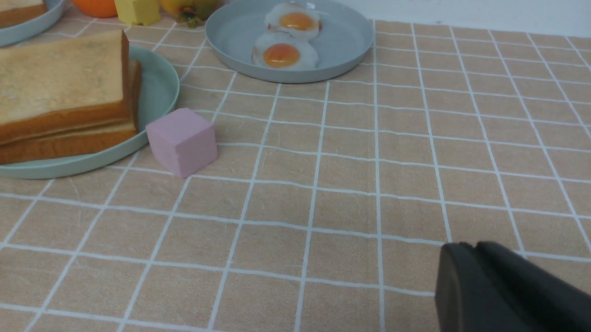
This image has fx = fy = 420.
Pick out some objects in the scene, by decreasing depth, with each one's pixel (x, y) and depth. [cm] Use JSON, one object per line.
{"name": "fried egg", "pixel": [301, 21], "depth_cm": 49.2}
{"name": "gray plate", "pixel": [346, 35], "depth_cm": 49.2}
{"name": "gray plate", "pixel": [9, 35], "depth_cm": 44.3}
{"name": "fried egg", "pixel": [274, 49], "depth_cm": 44.2}
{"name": "green plate", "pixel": [159, 93], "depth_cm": 38.5}
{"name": "bread slice", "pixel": [94, 139], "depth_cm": 31.9}
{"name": "bread slice", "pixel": [47, 89], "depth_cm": 31.6}
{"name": "pink cube", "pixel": [183, 141], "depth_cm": 29.7}

